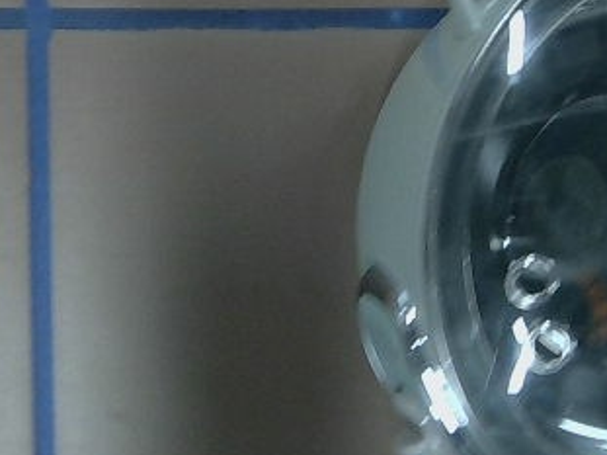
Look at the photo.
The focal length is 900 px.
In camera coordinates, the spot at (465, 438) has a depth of 32.3 centimetres.
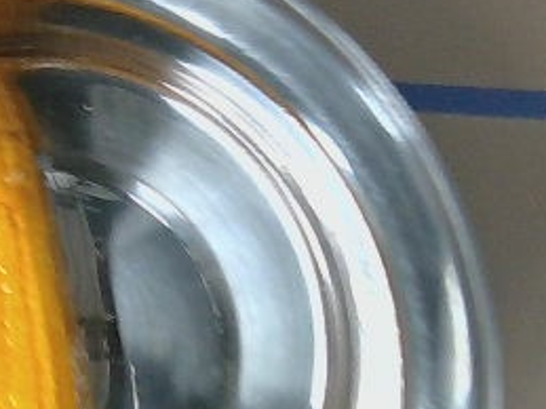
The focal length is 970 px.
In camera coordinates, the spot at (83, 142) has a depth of 32.1 centimetres.
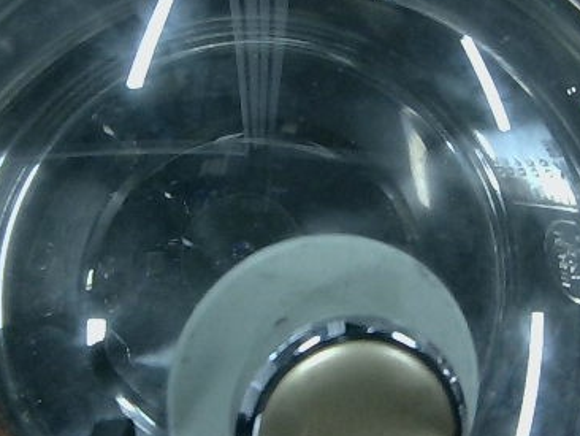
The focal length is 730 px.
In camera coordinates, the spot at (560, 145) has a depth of 21.4 centimetres.
